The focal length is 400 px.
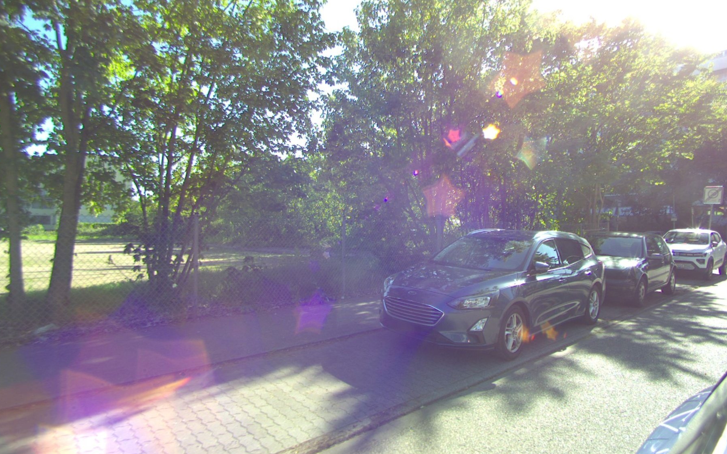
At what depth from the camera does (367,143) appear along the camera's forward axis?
1091cm

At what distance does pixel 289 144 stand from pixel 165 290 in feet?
11.4

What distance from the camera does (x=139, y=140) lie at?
7.70 meters

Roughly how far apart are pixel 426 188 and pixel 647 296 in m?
5.21

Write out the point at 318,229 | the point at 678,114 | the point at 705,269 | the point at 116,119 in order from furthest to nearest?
the point at 318,229 > the point at 678,114 > the point at 705,269 > the point at 116,119

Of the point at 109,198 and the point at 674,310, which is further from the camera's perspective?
the point at 109,198

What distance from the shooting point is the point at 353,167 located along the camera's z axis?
10.7m

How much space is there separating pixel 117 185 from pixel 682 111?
1603 cm

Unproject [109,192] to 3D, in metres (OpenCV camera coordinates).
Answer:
(-5.42, -0.71, 8.37)

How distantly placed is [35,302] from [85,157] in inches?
95.9

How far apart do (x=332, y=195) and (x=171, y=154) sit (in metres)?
21.8

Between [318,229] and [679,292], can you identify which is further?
[318,229]

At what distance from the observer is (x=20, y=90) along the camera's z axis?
4482 mm

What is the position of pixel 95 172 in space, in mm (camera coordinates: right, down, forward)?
(-5381, -1047, 7867)

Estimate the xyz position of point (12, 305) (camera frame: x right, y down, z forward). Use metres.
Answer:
(-4.56, 0.98, 5.07)

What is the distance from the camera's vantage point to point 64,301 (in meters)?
5.51

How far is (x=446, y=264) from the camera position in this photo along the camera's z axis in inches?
218

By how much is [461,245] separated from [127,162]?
6010 millimetres

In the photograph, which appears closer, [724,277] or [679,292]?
[679,292]

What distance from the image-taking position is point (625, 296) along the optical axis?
7836 mm

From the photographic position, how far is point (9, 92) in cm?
453

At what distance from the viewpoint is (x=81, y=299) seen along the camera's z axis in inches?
244

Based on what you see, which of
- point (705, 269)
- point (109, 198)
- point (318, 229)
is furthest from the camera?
point (318, 229)
